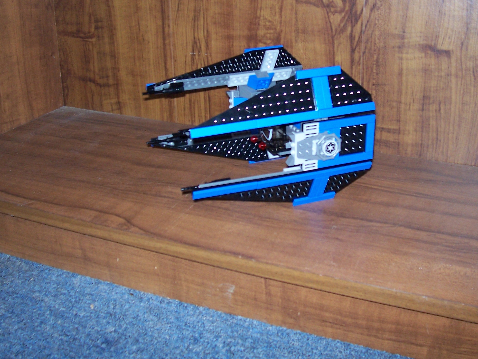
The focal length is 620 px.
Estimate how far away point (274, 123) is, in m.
0.591
